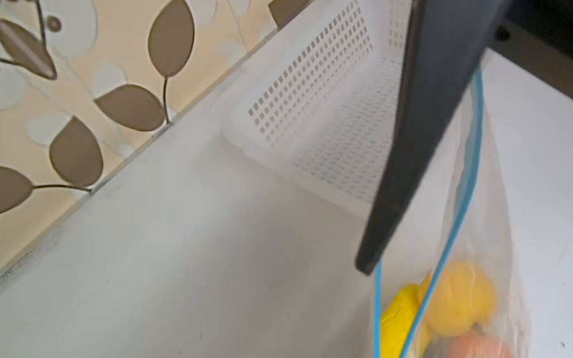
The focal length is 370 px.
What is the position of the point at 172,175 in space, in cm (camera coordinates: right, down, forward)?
(-16.6, 0.1, 64.3)

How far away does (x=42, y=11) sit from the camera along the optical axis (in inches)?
23.12

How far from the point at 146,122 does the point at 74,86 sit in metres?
0.110

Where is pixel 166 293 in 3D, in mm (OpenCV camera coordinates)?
(-150, 143, 519)

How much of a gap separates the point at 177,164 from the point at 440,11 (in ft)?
2.032

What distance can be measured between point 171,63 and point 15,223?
12.68 inches

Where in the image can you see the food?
(458, 297)

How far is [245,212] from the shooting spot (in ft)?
1.816

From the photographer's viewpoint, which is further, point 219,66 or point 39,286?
point 219,66

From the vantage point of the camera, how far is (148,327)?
0.499 m

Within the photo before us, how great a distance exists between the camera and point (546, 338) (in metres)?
0.325

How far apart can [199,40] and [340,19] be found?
262mm

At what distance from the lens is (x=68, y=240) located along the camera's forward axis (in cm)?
63.1

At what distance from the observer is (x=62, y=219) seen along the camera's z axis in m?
0.678

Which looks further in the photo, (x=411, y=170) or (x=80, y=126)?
(x=80, y=126)

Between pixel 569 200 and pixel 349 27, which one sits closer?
pixel 569 200

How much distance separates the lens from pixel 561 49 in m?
0.094

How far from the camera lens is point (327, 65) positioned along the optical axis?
0.591 metres
